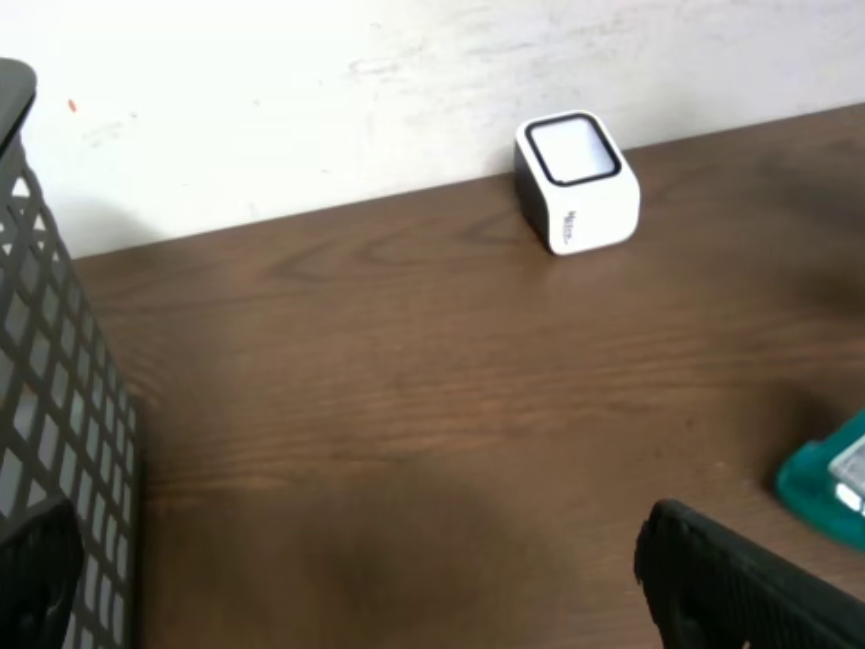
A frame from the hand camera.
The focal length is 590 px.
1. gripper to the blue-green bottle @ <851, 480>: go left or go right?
Right.
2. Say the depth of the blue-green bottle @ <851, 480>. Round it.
31 cm.
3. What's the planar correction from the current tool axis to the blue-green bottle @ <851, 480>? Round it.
26 cm to the right, 14 cm down.
